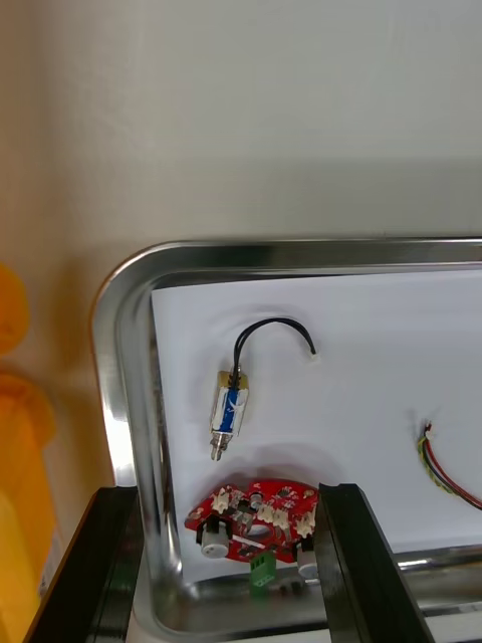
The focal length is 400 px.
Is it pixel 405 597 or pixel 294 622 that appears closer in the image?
pixel 405 597

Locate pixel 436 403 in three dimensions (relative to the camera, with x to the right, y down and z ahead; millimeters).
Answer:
(119, 53, 228)

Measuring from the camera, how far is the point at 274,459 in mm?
230

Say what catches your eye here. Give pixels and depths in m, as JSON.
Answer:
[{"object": "board", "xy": [256, 517], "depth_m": 0.234}]

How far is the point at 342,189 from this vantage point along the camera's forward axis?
0.177m

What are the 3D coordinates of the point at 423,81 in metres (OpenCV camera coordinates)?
(0.081, -0.097, 0.164)

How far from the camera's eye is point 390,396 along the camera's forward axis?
222 mm

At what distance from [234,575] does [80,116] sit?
0.287 metres

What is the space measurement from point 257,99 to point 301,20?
0.032 meters

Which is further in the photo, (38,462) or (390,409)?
(390,409)

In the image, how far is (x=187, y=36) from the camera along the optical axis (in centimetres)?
14.9

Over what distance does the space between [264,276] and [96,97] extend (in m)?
0.101

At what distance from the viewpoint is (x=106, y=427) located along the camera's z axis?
17.5 centimetres

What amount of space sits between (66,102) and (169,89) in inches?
1.58

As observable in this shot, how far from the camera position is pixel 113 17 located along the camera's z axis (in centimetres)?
14.4

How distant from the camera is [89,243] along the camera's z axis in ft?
0.569

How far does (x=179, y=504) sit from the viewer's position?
0.772 feet
